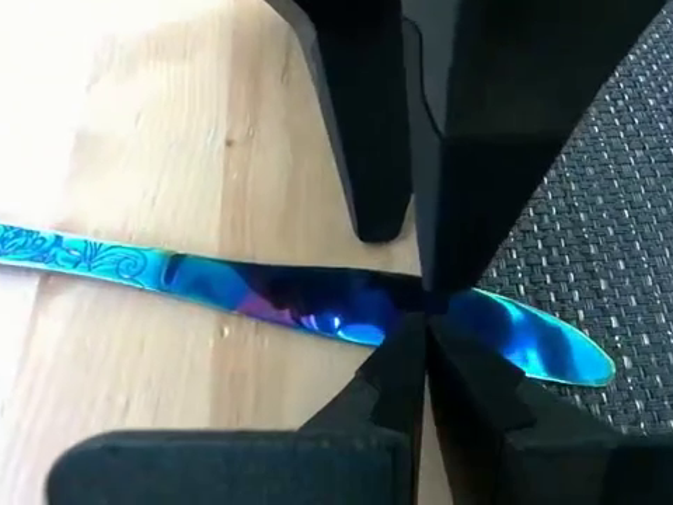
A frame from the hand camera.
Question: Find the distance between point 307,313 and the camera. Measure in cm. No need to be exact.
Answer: 12cm.

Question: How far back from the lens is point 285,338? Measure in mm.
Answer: 117mm.

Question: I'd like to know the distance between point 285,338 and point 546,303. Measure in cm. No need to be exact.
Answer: 7cm.

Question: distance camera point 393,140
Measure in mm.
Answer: 123mm.

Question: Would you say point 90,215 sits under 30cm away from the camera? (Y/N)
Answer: Y.

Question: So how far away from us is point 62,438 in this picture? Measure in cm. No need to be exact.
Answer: 11cm.

